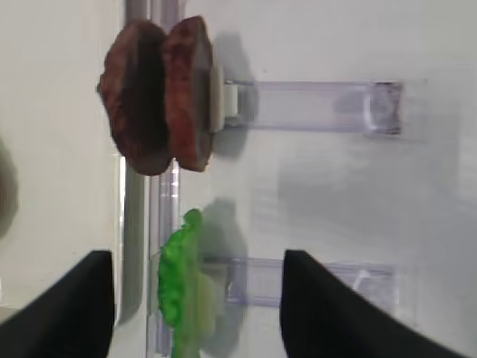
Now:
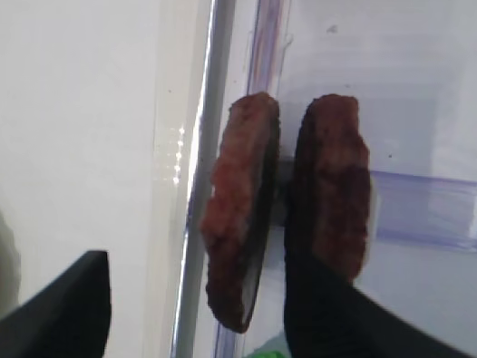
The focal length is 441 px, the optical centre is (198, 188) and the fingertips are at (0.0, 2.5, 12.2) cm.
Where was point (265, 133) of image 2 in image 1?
[135, 35]
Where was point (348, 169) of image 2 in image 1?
[177, 45]
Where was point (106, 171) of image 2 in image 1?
[71, 102]
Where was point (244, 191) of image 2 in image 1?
[119, 65]
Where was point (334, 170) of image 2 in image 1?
[169, 47]
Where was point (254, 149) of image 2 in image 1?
[128, 42]
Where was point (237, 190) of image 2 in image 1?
[115, 64]
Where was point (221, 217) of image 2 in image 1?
[106, 80]
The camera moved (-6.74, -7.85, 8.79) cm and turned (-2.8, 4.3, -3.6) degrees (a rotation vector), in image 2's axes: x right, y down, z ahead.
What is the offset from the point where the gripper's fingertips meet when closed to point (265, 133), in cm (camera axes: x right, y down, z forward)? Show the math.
Match in image 1: (135, 35)
Lens distortion: small
With the camera's turn undone = (135, 35) rotated by (2.8, -4.3, 3.6) degrees = (110, 3)
Disparity in x = 110 - 265 = -155 px
Pixels from centre = 110 - 198 = -88 px
Depth = (focal length · move right - pixels from centre · move ahead) / disparity = (441 · (-6.74) - (-88) · 8.79) / (-155) = (-2972.34 - (-773.52)) / (-155) = -2198.82 / (-155) = 14.2 cm
Right of the camera = (x - centre x) · depth / focal length = (265 - 198) · 14.2 / 441 = 2.2 cm
Down from the camera = (y - centre y) · depth / focal length = (133 - 188) · 14.2 / 441 = -1.8 cm
Offset = (right, down, depth) - fingertips = (2.2, -1.8, 14.2) - (0.0, 2.5, 12.2) = (2.2, -4.3, 2.0) cm
Between the fingers? no
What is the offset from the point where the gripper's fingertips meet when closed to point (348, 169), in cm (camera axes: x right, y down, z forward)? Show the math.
Match in image 1: (177, 45)
Lens distortion: small
With the camera's turn undone = (177, 45) rotated by (2.8, -4.3, 3.6) degrees = (153, 18)
Disparity in x = 153 - 348 = -195 px
Pixels from centre = 153 - 198 = -45 px
Depth = (focal length · move right - pixels from centre · move ahead) / disparity = (441 · (-6.74) - (-45) · 8.79) / (-195) = (-2972.34 - (-395.55)) / (-195) = -2576.79 / (-195) = 13.2 cm
Right of the camera = (x - centre x) · depth / focal length = (348 - 198) · 13.2 / 441 = 4.5 cm
Down from the camera = (y - centre y) · depth / focal length = (169 - 188) · 13.2 / 441 = -0.6 cm
Offset = (right, down, depth) - fingertips = (4.5, -0.6, 13.2) - (0.0, 2.5, 12.2) = (4.5, -3.1, 1.0) cm
Between the fingers? no
